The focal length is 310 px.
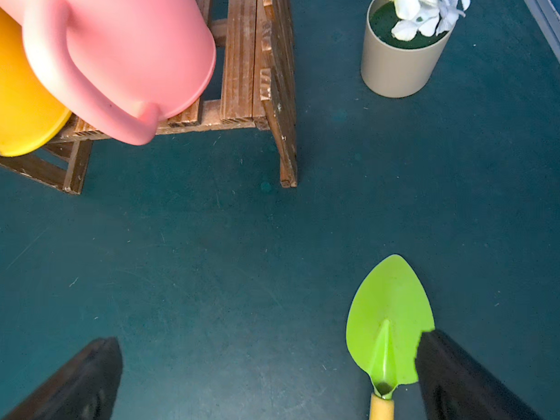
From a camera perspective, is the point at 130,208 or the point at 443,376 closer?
the point at 443,376

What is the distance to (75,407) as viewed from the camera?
0.235 feet

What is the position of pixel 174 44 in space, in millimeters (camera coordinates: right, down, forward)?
(-66, -96, 180)

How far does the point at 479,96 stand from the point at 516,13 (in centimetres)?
12.3

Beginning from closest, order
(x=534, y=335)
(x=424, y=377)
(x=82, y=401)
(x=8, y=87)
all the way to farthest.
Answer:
(x=82, y=401) → (x=424, y=377) → (x=8, y=87) → (x=534, y=335)

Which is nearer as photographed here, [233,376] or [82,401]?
[82,401]

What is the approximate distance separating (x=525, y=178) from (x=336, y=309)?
0.230 metres

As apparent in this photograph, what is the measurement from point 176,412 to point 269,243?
18.2cm

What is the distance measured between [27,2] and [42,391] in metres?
0.144

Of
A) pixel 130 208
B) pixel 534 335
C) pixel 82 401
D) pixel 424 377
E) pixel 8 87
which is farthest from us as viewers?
pixel 130 208

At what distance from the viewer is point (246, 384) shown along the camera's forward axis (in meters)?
0.311

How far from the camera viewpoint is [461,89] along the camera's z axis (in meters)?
0.369

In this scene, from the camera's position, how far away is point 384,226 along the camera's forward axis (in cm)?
33.7

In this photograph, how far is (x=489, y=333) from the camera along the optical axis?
30.4cm

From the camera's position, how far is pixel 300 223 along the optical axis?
1.139ft

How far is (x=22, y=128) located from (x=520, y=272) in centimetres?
43.4

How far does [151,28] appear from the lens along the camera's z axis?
0.158m

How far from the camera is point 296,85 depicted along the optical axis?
0.394m

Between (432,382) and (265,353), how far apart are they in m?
0.248

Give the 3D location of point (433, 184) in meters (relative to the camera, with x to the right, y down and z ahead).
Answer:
(0.162, -0.027, 0.344)

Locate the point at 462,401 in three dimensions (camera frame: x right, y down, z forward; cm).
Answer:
(4.2, 4.1, 8.0)

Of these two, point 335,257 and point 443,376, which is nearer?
point 443,376

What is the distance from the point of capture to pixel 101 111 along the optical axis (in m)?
0.141
